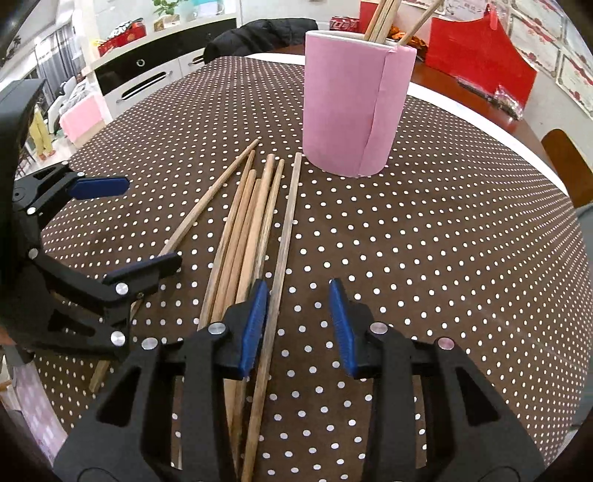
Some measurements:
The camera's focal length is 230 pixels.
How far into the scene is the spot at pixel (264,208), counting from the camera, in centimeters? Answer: 16.1 centimeters
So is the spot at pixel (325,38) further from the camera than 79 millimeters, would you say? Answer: Yes
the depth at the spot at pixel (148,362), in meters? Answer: 0.053 meters
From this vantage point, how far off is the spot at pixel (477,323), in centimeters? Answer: 10.9 centimeters
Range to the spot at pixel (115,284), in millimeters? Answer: 86 millimeters
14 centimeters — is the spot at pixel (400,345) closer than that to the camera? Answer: Yes
